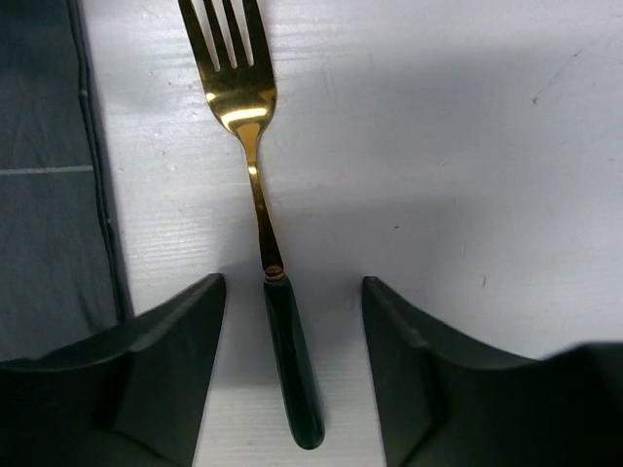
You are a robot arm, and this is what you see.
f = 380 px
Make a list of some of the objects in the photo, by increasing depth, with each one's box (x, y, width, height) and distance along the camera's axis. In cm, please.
- gold fork: [178, 0, 146, 449], 12.5 cm
- dark gray cloth napkin: [0, 0, 119, 361], 14.5 cm

